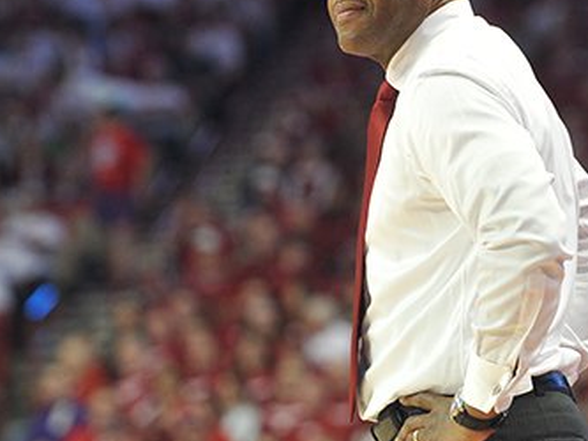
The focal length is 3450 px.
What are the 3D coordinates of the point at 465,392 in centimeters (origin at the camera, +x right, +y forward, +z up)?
(24, 491, -24)

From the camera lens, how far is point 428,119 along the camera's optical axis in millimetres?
4990

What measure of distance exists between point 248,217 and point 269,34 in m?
7.41

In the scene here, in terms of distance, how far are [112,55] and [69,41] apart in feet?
2.40

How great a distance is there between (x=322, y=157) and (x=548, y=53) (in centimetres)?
239

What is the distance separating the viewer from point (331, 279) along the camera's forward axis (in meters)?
22.1

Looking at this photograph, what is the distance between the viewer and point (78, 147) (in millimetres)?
27034

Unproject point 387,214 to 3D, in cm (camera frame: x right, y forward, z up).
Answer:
(14, 528, 1)

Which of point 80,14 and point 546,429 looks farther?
point 80,14

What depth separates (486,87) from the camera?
16.3 feet

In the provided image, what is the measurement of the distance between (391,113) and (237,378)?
1475 centimetres

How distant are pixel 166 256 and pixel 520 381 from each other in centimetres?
2047

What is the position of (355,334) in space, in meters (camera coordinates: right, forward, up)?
(0.10, 5.52, -0.18)

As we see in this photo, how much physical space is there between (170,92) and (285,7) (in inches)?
183

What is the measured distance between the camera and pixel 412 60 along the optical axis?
17.5 ft

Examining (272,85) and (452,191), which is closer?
(452,191)

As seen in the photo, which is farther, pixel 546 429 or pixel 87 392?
pixel 87 392

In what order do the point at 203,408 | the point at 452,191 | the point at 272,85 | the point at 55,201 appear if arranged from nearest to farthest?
the point at 452,191 < the point at 203,408 < the point at 55,201 < the point at 272,85

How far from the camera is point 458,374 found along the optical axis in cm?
511

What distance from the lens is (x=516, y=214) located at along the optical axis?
474 centimetres

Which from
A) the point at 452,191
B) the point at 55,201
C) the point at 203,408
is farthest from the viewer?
the point at 55,201

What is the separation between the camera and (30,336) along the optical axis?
24.6 metres

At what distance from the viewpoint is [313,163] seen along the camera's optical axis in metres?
24.8
